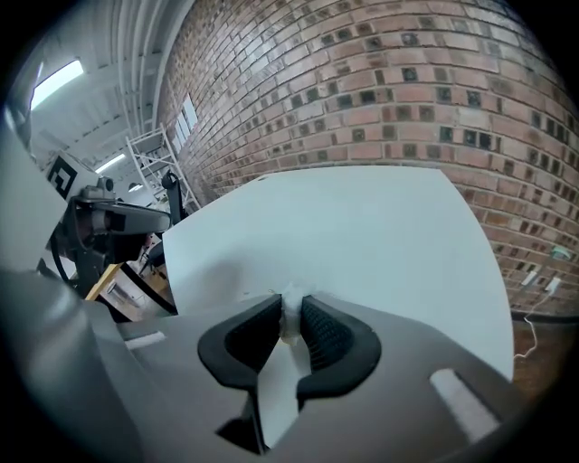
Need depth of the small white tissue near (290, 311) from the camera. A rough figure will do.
Around 10 centimeters.

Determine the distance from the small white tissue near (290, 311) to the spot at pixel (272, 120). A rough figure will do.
Around 71 centimeters.

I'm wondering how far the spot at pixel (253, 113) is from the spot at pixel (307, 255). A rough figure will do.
Around 76 centimeters.

